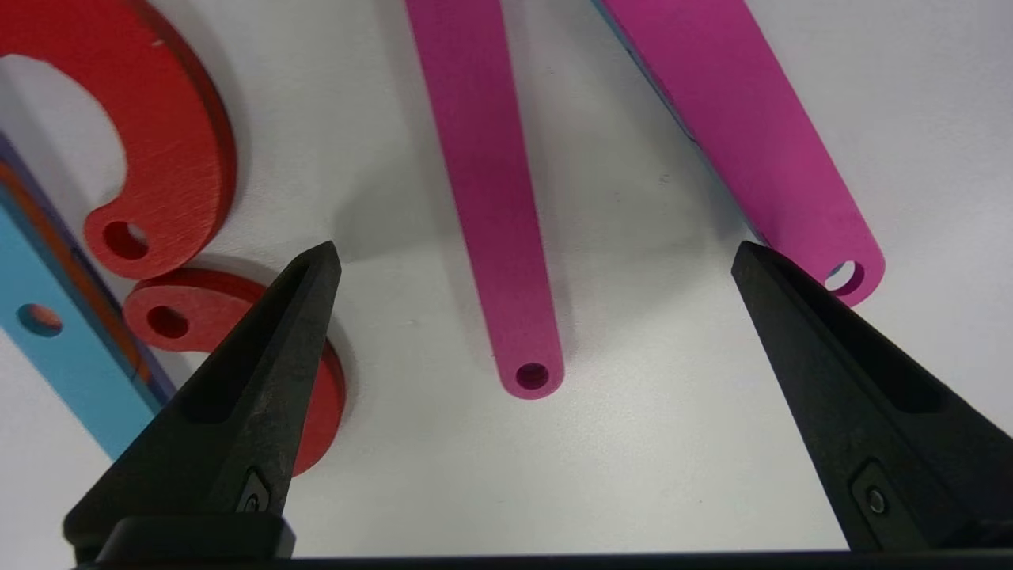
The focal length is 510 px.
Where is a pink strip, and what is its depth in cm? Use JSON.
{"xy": [459, 26], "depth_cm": 10.1}
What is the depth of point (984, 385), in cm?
15.5
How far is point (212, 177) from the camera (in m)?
0.11
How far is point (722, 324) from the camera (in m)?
0.14
